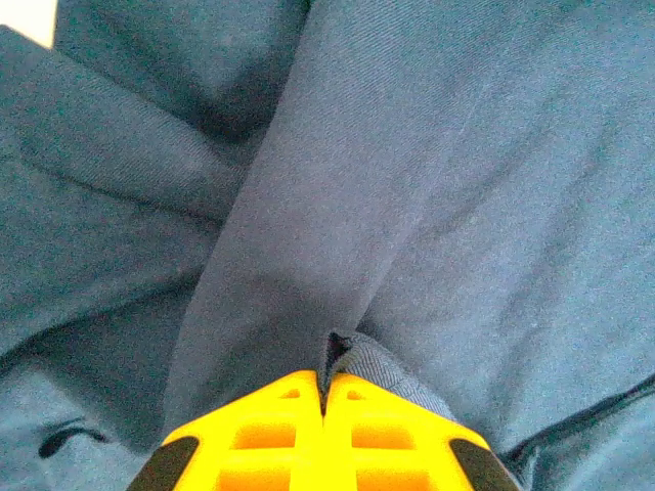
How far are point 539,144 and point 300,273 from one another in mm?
105

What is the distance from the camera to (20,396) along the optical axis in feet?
0.410

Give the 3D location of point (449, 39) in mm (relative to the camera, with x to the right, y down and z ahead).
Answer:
(39, -63, 120)

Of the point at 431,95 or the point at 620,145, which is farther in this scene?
the point at 620,145

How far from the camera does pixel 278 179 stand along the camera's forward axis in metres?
0.100

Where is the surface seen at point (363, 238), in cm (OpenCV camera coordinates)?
(1.2, -0.3, 11.6)

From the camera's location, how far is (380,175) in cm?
11.3

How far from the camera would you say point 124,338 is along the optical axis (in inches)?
5.08

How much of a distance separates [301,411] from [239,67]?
0.092 meters

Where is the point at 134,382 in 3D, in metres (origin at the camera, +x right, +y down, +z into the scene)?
(-0.060, 0.043, 0.129)

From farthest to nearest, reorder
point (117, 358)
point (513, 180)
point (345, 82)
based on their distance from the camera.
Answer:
point (513, 180) → point (117, 358) → point (345, 82)

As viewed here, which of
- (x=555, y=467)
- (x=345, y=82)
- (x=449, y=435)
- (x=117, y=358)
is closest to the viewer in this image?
(x=449, y=435)

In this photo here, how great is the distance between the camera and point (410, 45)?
110mm

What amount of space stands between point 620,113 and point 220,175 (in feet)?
0.490

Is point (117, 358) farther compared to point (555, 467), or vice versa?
point (555, 467)

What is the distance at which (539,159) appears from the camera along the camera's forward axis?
14.9cm

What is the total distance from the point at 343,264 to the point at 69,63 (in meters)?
0.093

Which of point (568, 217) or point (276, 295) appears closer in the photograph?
point (276, 295)

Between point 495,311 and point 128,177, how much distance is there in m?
0.139

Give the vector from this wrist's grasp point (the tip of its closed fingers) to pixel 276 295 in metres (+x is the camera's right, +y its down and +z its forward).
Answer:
(-0.012, -0.022, 0.013)

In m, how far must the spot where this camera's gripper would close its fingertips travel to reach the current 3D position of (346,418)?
0.024

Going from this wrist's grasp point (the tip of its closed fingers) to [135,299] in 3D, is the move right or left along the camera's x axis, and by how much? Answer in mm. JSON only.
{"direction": "left", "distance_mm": 59}

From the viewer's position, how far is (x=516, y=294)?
0.518 ft

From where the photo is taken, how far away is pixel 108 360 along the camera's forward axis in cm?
12.8

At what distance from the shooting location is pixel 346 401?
0.076 meters

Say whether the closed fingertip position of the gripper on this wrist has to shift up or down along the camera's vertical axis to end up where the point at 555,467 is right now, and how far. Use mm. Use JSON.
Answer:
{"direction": "down", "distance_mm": 60}

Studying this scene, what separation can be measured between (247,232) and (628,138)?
0.496 ft
